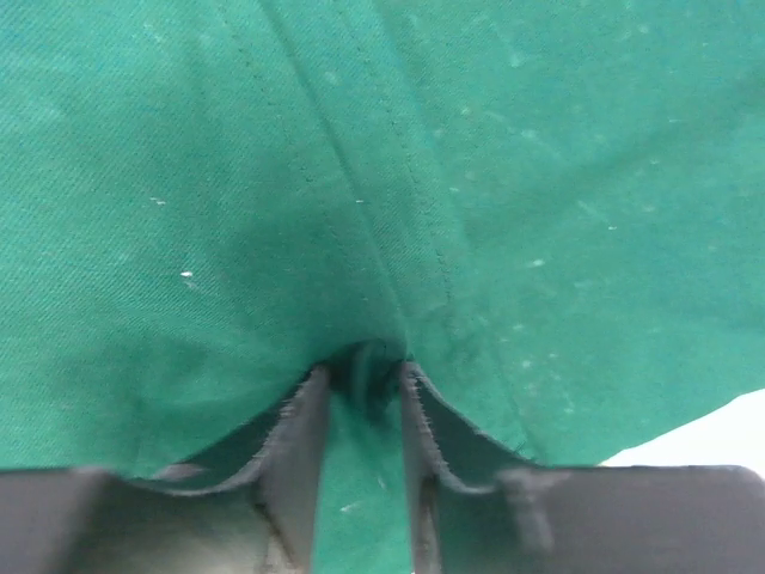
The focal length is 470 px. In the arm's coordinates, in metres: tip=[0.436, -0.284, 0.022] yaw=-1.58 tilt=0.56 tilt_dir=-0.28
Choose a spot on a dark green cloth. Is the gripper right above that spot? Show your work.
Dark green cloth: at (506, 188)
Spot straight below the gripper: (364, 367)
Offset right in the picture ≈ 0.041 m
Offset up in the picture ≈ 0.056 m
Picture right, in the arm's axes = (cos(yaw), sin(yaw)) = (cos(-1.58), sin(-1.58)) = (-0.009, -1.000)
Picture up, in the arm's axes = (-sin(yaw), cos(yaw)) = (1.000, -0.009)
Move = offset right × picture right + offset up × picture up = 0.041 × (-0.009, -1.000) + 0.056 × (1.000, -0.009) = (0.056, -0.042) m
Target = tip + move = (0.436, -0.284) + (0.056, -0.042) = (0.492, -0.326) m
Length of the move = √(0.056² + (-0.042)²) = 0.070 m
Lined up (within 0.02 m)? 0.070 ≥ 0.02, so no
